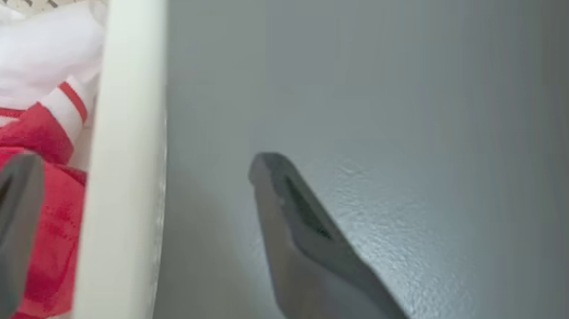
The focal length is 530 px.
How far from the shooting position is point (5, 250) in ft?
0.245

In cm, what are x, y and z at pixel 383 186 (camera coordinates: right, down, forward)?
(3.5, 0.9, 21.1)

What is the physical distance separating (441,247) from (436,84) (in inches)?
2.33

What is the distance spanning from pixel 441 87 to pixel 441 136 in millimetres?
18

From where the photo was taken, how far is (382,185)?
21.1 centimetres

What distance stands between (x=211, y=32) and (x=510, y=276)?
0.138 metres

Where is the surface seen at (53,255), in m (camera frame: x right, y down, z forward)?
(-0.066, 0.029, 0.147)

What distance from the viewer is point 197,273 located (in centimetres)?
20.4

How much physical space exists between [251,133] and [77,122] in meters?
0.075

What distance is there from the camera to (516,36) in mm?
220

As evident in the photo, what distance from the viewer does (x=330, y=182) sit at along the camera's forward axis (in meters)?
0.211

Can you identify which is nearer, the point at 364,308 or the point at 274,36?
the point at 364,308

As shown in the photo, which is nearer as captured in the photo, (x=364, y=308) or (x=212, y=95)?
(x=364, y=308)

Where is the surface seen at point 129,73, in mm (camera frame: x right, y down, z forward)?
(-22, -13, 75)

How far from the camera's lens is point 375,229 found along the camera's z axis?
0.209 metres

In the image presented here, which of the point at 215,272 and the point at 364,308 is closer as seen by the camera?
the point at 364,308

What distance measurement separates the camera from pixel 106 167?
71mm

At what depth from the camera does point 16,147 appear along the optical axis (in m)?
0.151

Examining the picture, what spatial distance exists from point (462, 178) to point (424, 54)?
4.8 centimetres

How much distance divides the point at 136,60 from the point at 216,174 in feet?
0.443

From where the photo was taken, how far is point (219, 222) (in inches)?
8.14
